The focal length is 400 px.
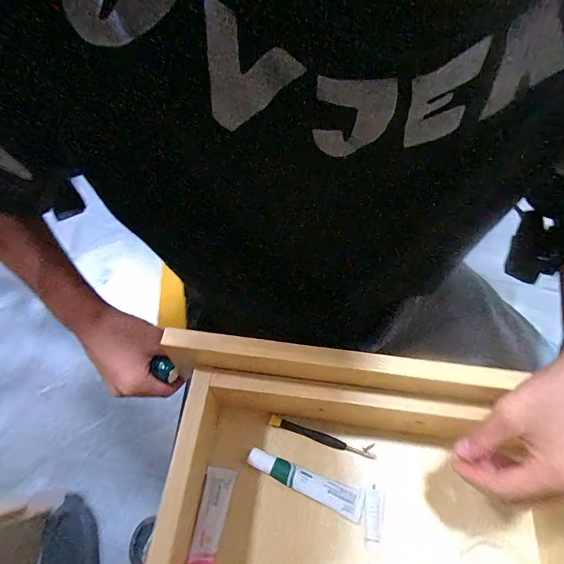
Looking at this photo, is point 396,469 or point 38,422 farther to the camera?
point 38,422

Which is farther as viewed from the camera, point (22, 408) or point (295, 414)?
point (22, 408)

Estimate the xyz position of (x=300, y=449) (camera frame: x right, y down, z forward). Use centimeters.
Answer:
(1.9, 17.3, 41.4)

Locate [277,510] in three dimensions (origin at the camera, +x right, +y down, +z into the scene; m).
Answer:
(-0.004, 0.221, 0.387)

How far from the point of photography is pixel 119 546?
2.730 feet

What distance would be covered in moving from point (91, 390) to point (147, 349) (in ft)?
2.162

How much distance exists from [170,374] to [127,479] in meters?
0.614

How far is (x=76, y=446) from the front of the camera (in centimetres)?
89.5

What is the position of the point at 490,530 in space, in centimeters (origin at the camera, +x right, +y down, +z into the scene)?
(19.6, 23.3, 37.2)

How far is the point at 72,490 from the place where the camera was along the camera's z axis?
0.860 meters

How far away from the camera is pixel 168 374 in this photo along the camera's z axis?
1.349ft

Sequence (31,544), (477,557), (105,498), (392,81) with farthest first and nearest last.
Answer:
1. (105,498)
2. (31,544)
3. (477,557)
4. (392,81)

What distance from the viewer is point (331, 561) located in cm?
36.4

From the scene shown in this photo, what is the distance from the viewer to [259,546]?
0.371 meters

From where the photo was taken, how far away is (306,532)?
0.377 metres

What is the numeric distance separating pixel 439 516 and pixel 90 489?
0.771 m

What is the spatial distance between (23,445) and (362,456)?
0.830m

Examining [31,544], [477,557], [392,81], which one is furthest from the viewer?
[31,544]

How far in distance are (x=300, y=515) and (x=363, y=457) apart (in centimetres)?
8.2

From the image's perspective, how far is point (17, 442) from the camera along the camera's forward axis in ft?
2.931

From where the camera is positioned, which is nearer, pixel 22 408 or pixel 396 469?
pixel 396 469

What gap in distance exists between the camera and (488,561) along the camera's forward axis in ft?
1.180

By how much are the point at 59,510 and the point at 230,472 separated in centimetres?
67.2
